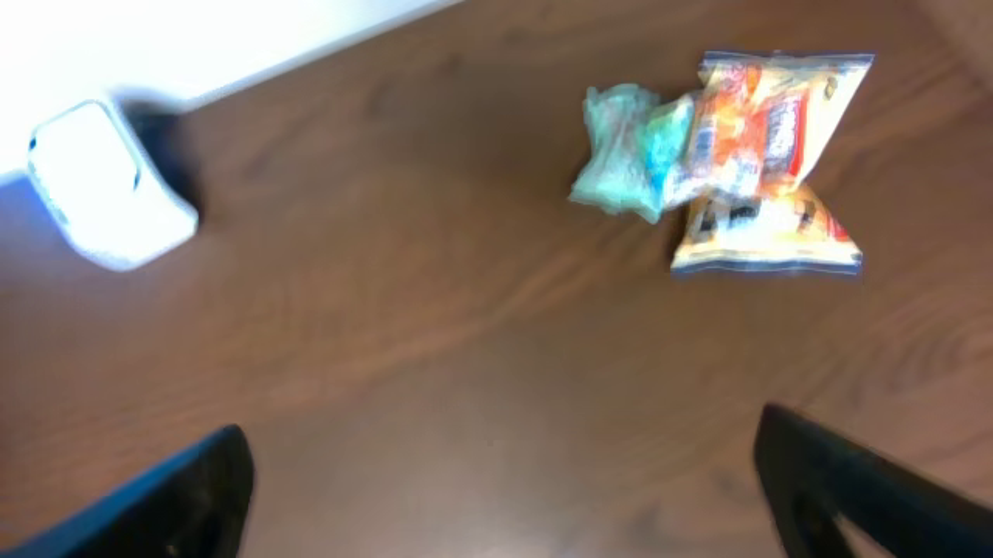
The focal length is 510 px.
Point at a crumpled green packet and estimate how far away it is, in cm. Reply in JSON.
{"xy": [627, 148], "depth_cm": 44.6}
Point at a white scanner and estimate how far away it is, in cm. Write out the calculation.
Location: (106, 185)
Edge pixels: (58, 224), (148, 155)
Span in the image = sqrt((148 - 58)^2 + (224 - 155)^2) = 113 px
Physical span ≈ 9.9 cm
Depth = focal length * physical span / span in the image = 510 * 9.9 / 113 = 44.7 cm
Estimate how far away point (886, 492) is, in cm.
6.4
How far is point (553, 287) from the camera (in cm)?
45.6
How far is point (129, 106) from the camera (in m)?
0.501
